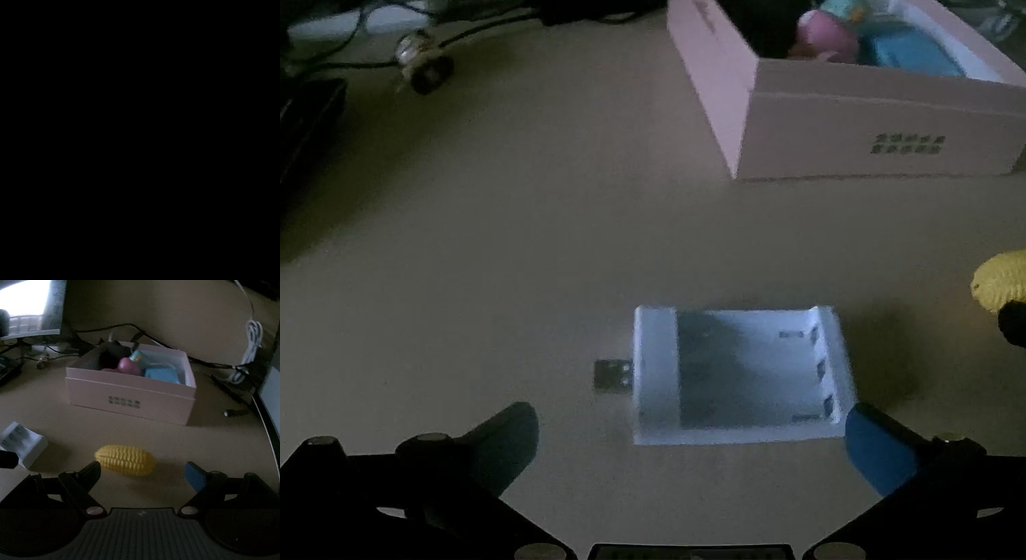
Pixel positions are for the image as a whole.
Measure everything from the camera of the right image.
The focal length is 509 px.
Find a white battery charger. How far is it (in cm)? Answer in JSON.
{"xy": [743, 373], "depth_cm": 17.2}
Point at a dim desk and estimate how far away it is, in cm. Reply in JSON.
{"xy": [525, 217], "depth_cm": 22.5}
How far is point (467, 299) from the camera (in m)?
0.194
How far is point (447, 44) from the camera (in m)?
0.337
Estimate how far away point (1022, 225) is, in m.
0.252
